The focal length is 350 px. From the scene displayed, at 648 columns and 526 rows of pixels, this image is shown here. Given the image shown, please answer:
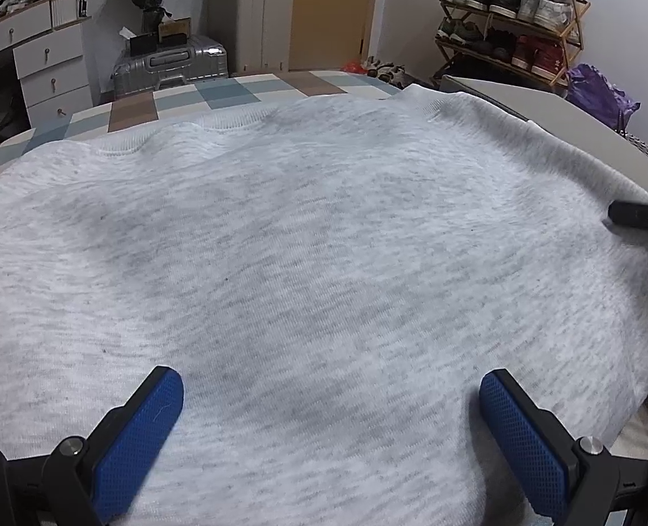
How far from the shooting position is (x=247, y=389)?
0.100m

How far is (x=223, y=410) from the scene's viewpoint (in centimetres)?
9.6

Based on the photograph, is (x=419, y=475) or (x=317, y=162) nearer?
(x=419, y=475)

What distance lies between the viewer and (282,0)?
1.230 meters

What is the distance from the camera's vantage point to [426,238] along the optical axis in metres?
0.143

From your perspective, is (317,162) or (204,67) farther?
(204,67)

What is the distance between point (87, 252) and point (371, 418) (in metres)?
0.127

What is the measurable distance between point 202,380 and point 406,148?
0.474ft

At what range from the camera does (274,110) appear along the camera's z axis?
0.715 ft

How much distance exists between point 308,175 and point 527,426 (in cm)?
12.3

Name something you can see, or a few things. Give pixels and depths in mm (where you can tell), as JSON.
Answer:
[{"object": "checked bed", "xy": [196, 97], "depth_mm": 402}, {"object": "grey sweatshirt", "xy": [309, 256], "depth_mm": 126}, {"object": "white dresser", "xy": [43, 58]}]

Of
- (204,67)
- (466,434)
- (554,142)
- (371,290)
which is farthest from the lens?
(204,67)

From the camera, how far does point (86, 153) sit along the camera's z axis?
0.546ft

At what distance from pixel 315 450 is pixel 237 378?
33mm

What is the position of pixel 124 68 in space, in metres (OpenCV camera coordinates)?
(-0.738, -0.724, 0.990)

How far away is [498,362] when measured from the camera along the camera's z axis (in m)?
0.112

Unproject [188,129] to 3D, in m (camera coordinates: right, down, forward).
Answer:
(-0.084, -0.083, 0.194)

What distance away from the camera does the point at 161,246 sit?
0.414 ft
